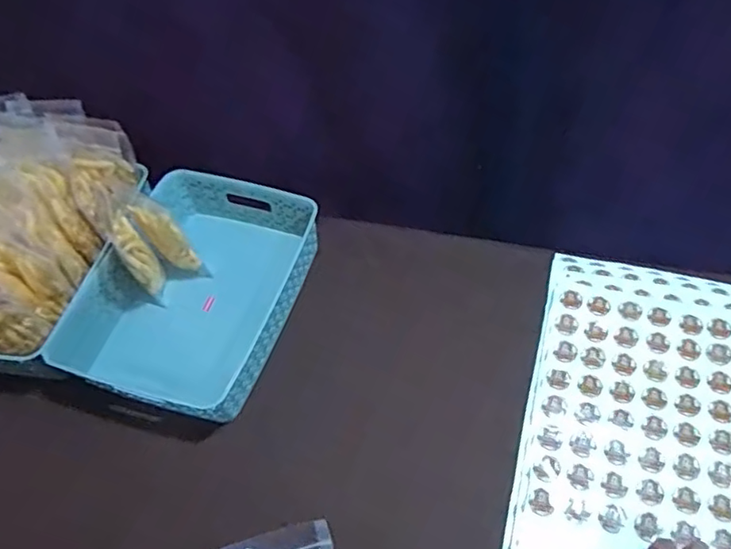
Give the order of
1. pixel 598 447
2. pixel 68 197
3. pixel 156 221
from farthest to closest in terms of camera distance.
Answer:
pixel 68 197, pixel 156 221, pixel 598 447

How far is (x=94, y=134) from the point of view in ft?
2.720

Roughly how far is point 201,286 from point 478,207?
0.403m

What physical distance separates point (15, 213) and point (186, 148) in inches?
8.77

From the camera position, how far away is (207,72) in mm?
775

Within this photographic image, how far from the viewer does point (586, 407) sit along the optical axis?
64.9cm

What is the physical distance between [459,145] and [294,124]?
0.227m

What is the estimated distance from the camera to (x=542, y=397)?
663 mm

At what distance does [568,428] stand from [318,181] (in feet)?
1.618

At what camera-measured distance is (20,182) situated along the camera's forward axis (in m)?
0.764

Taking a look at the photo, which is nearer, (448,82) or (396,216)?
(448,82)

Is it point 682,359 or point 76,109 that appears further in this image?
point 76,109

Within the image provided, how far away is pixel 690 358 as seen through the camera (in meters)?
0.669

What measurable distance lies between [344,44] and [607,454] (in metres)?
0.597

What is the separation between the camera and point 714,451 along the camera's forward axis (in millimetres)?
598

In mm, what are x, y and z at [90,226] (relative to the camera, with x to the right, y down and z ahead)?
(-343, -56, 784)

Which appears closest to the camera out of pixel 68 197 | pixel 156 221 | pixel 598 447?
pixel 598 447

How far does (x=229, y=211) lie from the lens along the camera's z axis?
2.833 ft

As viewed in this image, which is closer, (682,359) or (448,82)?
(682,359)

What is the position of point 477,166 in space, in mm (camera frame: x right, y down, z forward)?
(162, -151, 821)

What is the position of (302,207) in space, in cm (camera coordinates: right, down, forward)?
(-8.2, -8.8, 81.1)

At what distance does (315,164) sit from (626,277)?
1.524ft

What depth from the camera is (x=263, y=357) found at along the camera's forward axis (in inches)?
28.78
